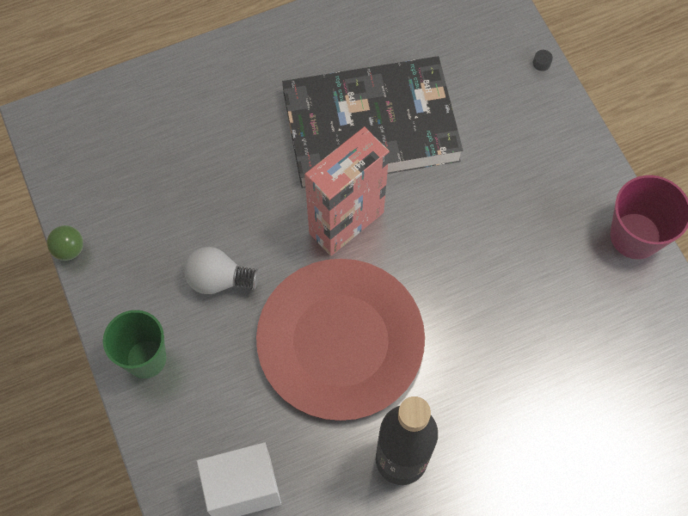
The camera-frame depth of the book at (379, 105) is 1.3 m.
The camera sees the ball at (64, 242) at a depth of 1.2 m.
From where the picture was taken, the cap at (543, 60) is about 1.4 m away.
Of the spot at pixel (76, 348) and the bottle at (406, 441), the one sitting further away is the spot at pixel (76, 348).
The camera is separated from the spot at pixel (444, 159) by 1.3 m.
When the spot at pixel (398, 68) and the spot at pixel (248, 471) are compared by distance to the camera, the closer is the spot at pixel (248, 471).
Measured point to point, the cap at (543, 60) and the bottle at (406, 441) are 0.6 m apart.
